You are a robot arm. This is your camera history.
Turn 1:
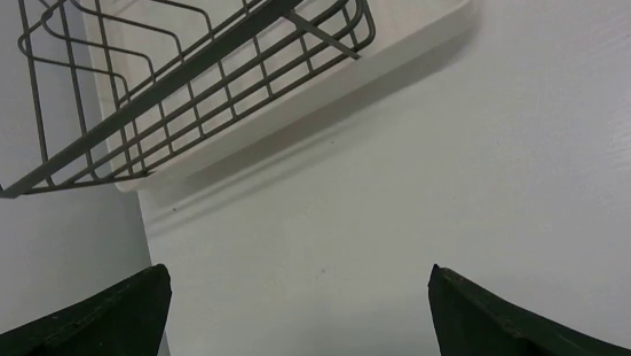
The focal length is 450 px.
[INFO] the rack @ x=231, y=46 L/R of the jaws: Left.
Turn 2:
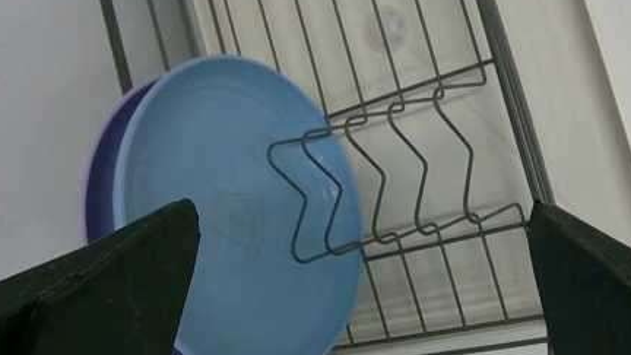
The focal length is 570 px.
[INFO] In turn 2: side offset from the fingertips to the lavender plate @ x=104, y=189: Left by 13.3 cm.
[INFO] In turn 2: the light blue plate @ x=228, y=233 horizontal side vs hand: Left.
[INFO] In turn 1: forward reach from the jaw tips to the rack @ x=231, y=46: 7.2 cm.
